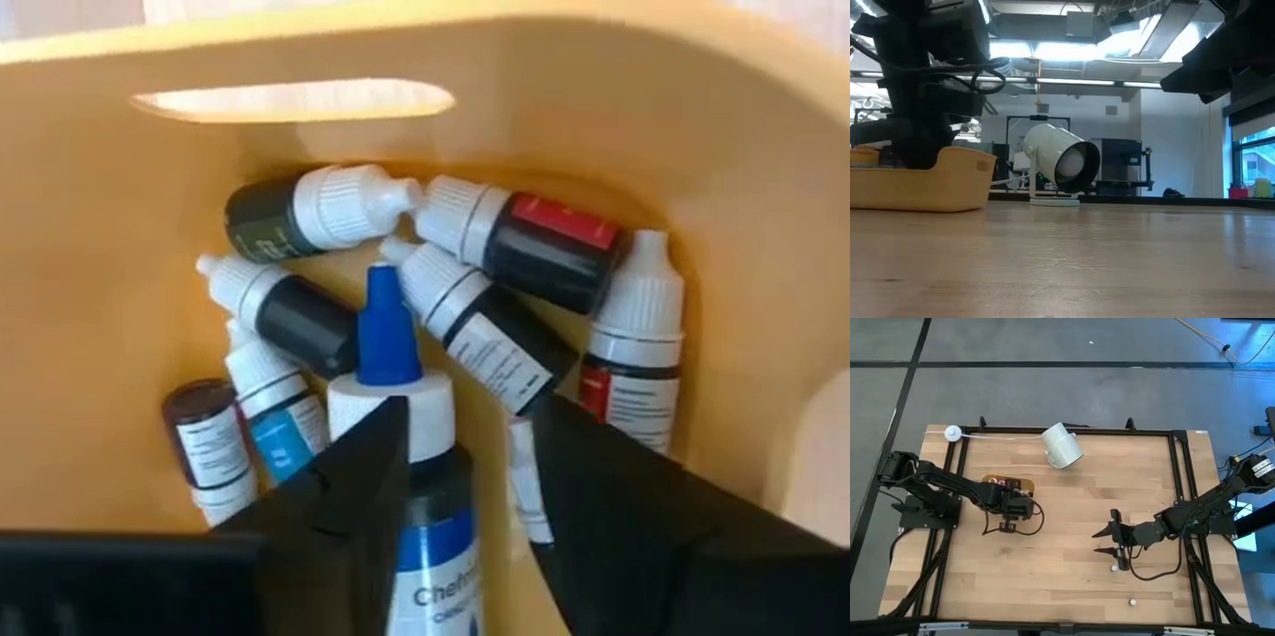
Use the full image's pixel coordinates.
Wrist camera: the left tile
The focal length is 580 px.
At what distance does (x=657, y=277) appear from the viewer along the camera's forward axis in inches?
4.09

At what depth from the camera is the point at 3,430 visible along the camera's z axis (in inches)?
4.45

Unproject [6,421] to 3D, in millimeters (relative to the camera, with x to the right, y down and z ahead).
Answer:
(-86, 21, 114)

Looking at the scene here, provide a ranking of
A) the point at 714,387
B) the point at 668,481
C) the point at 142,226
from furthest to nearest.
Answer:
the point at 142,226 > the point at 714,387 > the point at 668,481

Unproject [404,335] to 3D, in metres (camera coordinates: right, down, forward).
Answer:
(-0.004, 0.003, 0.118)

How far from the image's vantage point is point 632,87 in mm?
64

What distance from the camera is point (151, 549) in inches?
1.36

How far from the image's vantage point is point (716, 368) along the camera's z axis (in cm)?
10.2

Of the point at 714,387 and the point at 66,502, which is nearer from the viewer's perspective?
the point at 714,387

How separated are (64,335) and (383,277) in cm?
7.2

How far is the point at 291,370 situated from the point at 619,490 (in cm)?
8.8

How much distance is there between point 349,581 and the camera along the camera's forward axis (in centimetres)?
6.0

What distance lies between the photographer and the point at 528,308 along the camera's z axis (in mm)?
117

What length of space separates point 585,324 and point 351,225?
5.1 centimetres

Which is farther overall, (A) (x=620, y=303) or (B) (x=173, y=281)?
(B) (x=173, y=281)

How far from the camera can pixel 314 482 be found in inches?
2.76

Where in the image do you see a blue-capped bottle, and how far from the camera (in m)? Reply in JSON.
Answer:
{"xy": [426, 504], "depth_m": 0.112}

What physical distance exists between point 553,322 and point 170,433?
3.86 inches
